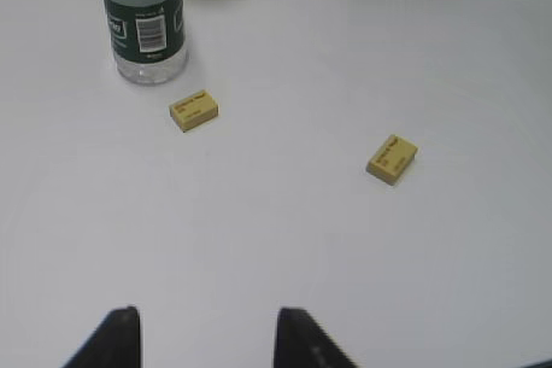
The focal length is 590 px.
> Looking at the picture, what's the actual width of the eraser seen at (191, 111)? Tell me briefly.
Around 22 mm, I'd say.
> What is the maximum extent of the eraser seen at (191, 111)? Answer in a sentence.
My estimate is 33 mm.
